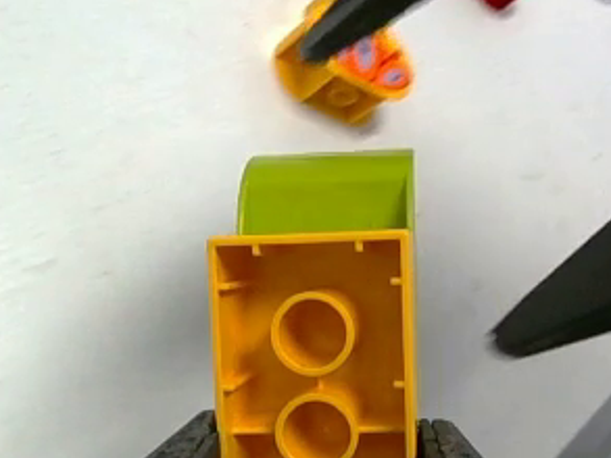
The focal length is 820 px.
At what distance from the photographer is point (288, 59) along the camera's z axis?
412mm

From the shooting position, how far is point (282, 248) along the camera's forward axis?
13.6 centimetres

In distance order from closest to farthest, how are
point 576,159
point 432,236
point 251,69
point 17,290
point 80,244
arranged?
point 17,290, point 80,244, point 251,69, point 432,236, point 576,159

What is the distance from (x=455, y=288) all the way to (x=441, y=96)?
0.386 feet

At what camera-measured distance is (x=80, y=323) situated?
30.9 centimetres

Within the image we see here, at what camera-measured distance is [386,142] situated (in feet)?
1.454

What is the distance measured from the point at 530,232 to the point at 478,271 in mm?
62

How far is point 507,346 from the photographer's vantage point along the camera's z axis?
0.198 meters

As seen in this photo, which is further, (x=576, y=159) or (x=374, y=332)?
(x=576, y=159)

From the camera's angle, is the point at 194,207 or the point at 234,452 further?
the point at 194,207

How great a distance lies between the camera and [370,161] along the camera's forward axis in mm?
153

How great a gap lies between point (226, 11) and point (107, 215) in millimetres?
130

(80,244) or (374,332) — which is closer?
(374,332)

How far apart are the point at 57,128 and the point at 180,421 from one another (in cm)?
12.4

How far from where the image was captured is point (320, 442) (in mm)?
131

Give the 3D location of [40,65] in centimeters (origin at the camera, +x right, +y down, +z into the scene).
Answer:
(-10.3, -6.3, 33.9)

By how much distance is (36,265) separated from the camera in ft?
1.009

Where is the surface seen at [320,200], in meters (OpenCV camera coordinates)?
(0.003, -0.005, 0.151)

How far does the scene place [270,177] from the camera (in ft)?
0.505

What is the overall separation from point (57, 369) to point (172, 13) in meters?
0.175

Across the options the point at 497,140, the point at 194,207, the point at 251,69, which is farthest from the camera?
the point at 497,140

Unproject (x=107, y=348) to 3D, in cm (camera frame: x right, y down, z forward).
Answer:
(-7.5, 4.6, 31.1)

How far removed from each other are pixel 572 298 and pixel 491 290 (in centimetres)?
26.0
